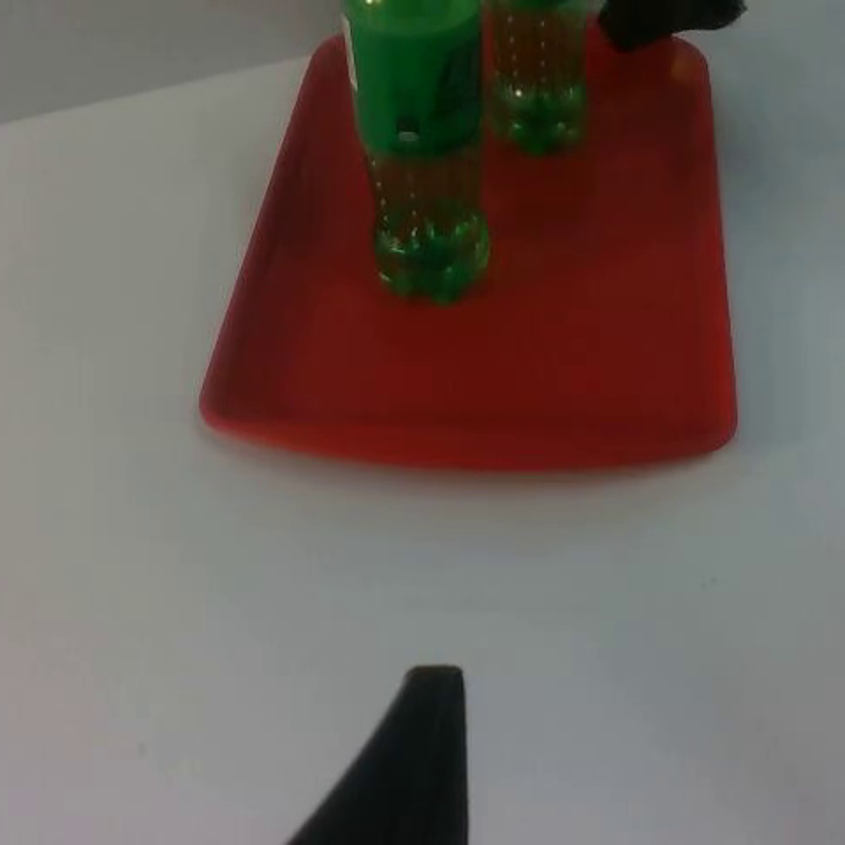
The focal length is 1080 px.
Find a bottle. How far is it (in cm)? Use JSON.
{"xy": [411, 48], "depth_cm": 45.3}
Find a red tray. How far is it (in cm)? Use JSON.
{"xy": [583, 356], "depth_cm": 54.5}
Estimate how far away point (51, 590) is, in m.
0.463
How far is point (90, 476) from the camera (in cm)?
50.2
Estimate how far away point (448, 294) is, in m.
0.568
